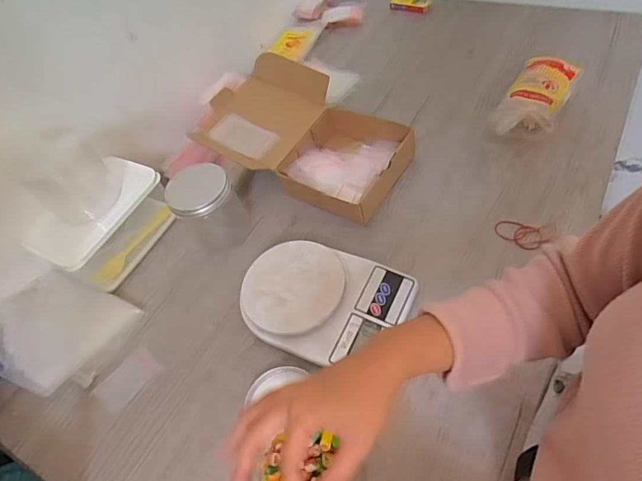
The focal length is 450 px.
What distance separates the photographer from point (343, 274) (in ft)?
1.911

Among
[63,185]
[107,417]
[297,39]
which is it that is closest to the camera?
[107,417]

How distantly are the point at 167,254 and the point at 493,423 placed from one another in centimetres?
50.8

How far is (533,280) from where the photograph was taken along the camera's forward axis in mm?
362

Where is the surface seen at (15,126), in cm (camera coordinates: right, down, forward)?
(-38.6, -14.4, 58.2)

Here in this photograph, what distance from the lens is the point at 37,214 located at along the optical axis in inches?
24.74

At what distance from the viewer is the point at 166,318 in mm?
637

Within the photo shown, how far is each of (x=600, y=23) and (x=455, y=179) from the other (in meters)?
0.455

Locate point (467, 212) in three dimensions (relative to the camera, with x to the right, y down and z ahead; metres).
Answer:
(0.207, -0.039, 0.632)

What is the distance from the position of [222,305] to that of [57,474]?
27.1 centimetres

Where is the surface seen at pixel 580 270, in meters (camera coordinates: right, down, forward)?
(0.203, 0.024, 0.346)

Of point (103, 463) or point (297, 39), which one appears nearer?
point (103, 463)

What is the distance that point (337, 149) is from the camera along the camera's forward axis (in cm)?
74.6

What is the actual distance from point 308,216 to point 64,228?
1.140 ft

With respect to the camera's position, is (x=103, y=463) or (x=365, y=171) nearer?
(x=103, y=463)

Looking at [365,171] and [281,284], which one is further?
[365,171]

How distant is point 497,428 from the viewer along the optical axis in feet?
1.523

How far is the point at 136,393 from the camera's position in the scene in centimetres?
58.2

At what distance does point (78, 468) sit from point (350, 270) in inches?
15.78

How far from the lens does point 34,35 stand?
1.975 feet

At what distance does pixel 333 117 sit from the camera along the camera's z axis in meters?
0.724

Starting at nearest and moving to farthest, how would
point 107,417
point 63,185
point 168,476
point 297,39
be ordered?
1. point 168,476
2. point 107,417
3. point 63,185
4. point 297,39

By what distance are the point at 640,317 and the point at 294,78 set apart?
636mm
